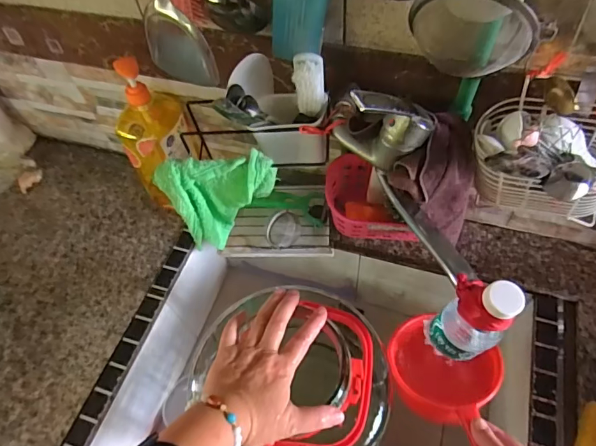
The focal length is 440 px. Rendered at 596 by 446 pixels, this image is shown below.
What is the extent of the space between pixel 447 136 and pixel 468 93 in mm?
91

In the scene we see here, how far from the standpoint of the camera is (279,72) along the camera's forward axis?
62.5cm

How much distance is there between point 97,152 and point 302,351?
737 millimetres

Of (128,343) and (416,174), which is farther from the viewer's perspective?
(128,343)

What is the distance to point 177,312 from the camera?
0.796 m

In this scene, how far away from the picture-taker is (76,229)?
850 mm

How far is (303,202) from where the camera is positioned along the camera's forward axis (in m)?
0.751

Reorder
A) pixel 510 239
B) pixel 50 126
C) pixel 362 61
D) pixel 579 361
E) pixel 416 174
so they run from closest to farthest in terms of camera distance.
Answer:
pixel 416 174 < pixel 362 61 < pixel 579 361 < pixel 510 239 < pixel 50 126

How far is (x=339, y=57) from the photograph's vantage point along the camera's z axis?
0.584 meters

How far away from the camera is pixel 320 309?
49.5cm

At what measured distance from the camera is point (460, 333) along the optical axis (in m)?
0.448

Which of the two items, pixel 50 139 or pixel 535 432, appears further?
pixel 50 139

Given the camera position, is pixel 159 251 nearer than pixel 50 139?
Yes

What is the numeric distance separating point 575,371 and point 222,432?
553mm

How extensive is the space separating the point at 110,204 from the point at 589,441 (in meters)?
0.880

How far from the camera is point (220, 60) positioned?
0.655 meters

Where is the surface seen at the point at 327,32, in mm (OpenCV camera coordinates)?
(37, -247, 562)

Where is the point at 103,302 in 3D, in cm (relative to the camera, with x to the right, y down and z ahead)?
(-33.7, 13.8, 75.3)

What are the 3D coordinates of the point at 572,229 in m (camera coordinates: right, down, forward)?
(0.452, 0.011, 0.716)

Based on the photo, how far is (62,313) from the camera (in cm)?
74.5

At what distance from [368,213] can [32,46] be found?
2.174ft

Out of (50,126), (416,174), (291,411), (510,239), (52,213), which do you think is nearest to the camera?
(291,411)

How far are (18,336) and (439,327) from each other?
67.4 centimetres
